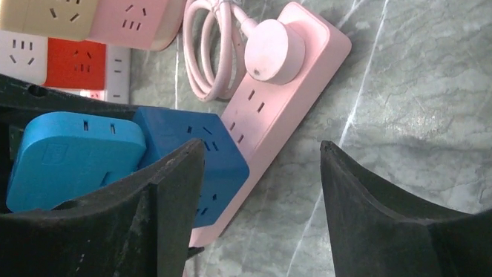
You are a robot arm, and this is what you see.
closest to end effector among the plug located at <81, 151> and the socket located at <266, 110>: the socket
